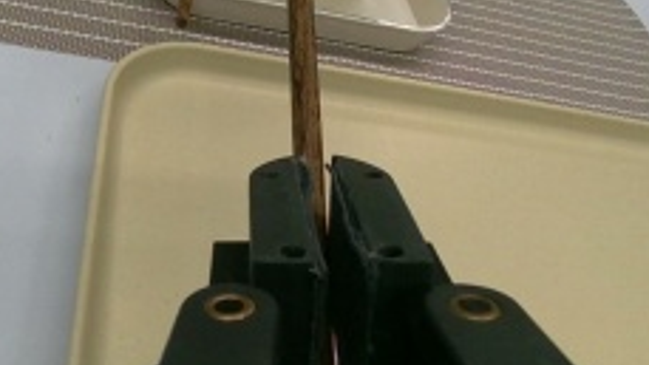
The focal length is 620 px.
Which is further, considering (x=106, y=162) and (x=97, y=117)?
(x=97, y=117)

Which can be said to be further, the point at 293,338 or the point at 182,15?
the point at 182,15

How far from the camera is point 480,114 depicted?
0.282 meters

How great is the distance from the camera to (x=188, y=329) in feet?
0.219

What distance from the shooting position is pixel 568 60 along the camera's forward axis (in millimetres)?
361

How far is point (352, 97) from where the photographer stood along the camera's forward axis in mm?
260

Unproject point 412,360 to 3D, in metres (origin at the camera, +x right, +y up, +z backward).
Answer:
(0.011, -0.023, -0.080)

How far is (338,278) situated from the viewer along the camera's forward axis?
0.093 metres

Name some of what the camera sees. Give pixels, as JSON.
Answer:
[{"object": "brown wooden chopstick", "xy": [301, 7]}]

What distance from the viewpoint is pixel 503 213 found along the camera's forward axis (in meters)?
0.249

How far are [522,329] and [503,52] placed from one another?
0.965 ft

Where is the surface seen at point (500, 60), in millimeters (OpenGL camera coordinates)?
(91, 64, -335)

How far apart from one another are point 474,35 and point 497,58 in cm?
1.9

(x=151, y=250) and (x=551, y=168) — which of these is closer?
(x=151, y=250)

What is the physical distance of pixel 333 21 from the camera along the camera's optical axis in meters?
0.277

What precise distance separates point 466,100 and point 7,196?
0.190m

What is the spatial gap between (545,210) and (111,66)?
182mm

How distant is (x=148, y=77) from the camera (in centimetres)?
22.4
